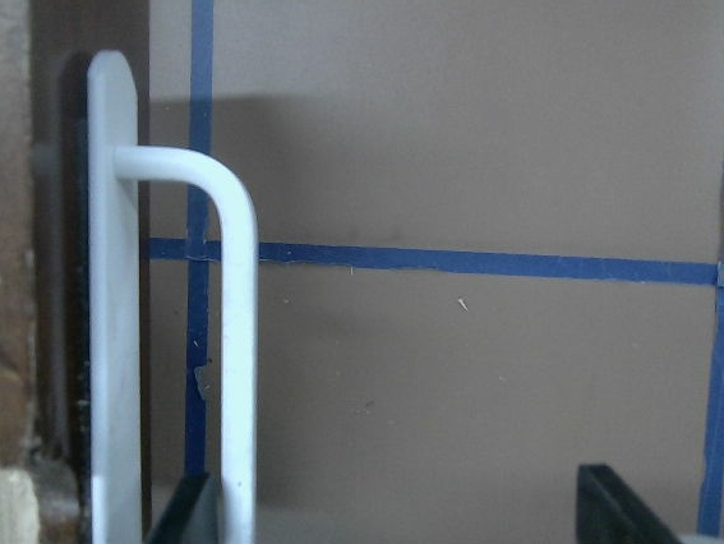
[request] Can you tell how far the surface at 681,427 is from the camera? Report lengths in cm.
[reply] 27 centimetres
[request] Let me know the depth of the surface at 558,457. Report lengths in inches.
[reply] 11 inches
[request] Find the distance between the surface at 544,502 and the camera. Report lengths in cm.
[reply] 27 centimetres
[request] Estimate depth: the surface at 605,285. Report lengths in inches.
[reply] 10 inches
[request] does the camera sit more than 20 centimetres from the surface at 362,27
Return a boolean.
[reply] True
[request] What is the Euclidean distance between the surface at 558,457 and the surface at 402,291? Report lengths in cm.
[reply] 10 centimetres
